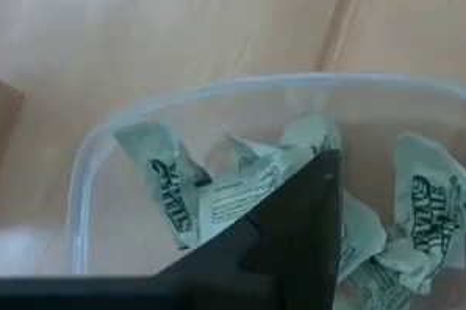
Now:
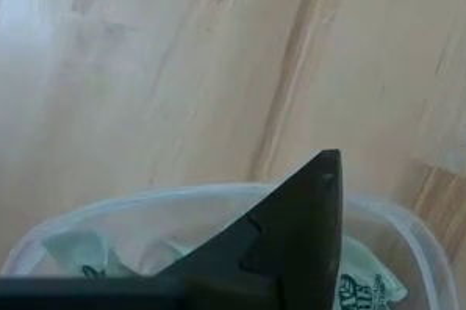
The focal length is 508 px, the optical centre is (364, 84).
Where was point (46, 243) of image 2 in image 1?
[116, 135]
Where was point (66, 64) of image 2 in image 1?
out of view
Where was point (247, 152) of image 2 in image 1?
[312, 53]
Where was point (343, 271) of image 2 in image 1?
[415, 172]
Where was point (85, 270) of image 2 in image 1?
[154, 164]
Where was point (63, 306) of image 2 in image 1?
on the gripper
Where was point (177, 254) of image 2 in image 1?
[242, 155]
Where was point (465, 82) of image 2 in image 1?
out of view
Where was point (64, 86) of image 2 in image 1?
out of view
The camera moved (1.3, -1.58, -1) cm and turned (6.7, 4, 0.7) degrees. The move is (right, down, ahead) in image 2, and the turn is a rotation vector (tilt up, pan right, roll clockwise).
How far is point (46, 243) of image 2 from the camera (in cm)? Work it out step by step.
Match in image 1: (116, 135)
Lens distortion: small
With the camera's turn undone = (116, 135) rotated by (-6.7, -4, -0.7) degrees = (66, 203)
Disparity in y = 203 - 243 = -40 px
Pixels from centre = 203 - 84 = 119 px
Depth = (focal length * move down - pixels from centre * move ahead) / disparity = (508 * (-1.58) - 119 * (-1)) / (-40) = (-802.64 - (-119)) / (-40) = -683.64 / (-40) = 17.1 cm
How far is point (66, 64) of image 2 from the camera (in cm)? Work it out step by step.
Match in image 1: out of view, so can't triangulate
Depth ≈ 23.3 cm
